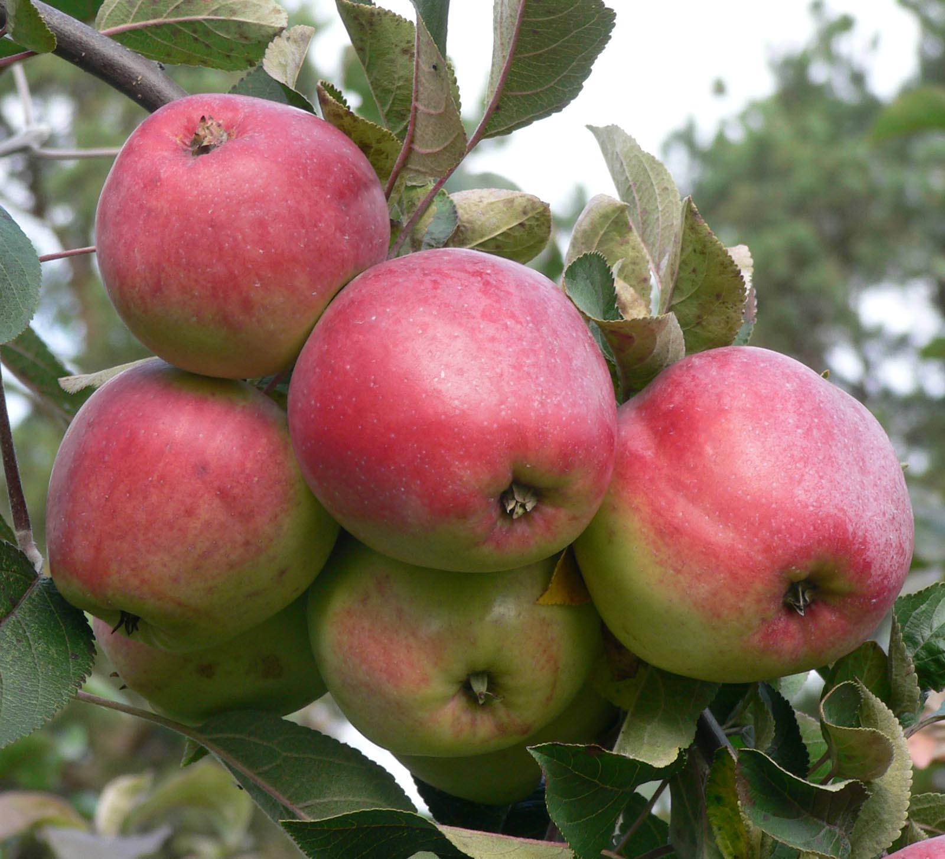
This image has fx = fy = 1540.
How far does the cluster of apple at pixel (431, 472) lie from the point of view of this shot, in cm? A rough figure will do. About 34 centimetres.
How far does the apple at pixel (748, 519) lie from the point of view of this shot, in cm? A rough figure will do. About 36 centimetres.
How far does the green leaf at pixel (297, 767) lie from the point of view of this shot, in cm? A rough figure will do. About 41 centimetres.
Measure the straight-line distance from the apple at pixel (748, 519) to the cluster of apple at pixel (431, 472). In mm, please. About 75 millimetres.
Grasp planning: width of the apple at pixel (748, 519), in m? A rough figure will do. About 0.08 metres.
